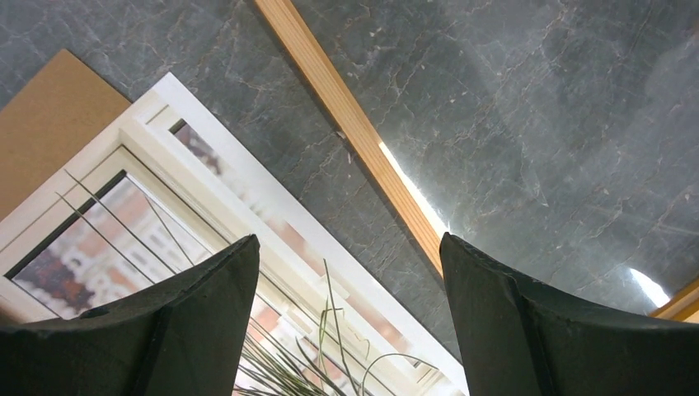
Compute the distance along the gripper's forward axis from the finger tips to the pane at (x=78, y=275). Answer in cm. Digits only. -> 3.1
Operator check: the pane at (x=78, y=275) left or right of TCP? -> left
